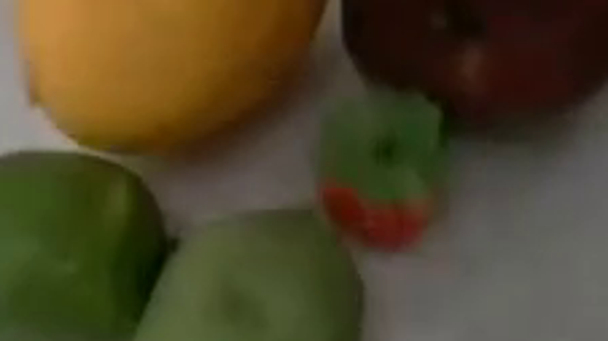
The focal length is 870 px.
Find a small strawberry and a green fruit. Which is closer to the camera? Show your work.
Small strawberry: at (386, 132), depth ≈ 18.2 cm
Green fruit: at (254, 318), depth ≈ 16.2 cm
Compare the depths: 16.2 < 18.2
Closer: green fruit
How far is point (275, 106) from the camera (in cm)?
21.9
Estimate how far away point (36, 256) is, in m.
0.173
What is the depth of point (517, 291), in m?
0.197
